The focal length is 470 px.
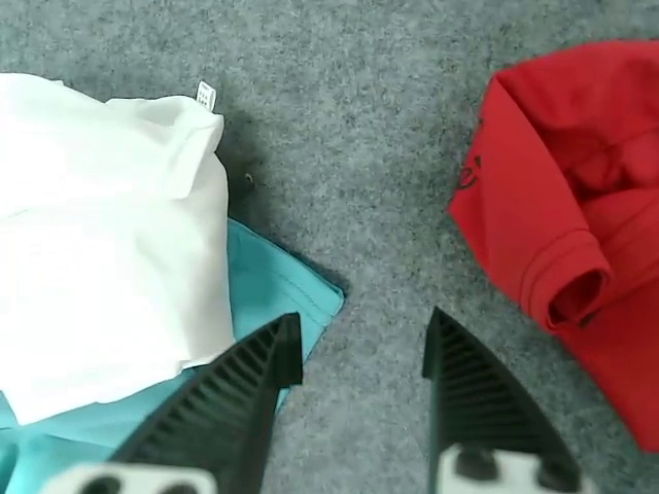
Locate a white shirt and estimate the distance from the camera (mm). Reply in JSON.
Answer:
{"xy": [94, 237], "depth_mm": 156}

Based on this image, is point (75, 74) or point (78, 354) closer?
point (78, 354)

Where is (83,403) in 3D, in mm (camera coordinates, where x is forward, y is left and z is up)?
(155, 78, -53)

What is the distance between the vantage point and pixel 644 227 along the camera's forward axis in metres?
0.193

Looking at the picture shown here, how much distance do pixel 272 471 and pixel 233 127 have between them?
164 millimetres

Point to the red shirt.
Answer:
(577, 197)

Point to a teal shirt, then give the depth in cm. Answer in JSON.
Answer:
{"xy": [279, 289], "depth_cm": 21.0}

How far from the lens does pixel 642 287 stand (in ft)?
0.634

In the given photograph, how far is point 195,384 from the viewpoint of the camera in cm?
10.1

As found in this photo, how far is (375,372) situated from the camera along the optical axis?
0.219m

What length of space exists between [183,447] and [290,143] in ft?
0.491

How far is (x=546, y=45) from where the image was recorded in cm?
20.1

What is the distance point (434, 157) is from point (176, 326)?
128 millimetres

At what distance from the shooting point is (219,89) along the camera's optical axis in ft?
0.684

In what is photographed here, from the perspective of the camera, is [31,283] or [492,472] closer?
[492,472]

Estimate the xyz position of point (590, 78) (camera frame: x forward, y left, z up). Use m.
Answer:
(0.186, -0.107, 0.065)

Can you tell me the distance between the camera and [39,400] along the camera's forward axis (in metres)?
0.153

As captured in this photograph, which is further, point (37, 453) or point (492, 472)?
point (37, 453)

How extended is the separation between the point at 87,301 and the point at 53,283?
0.012 m

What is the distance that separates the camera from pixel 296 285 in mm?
209
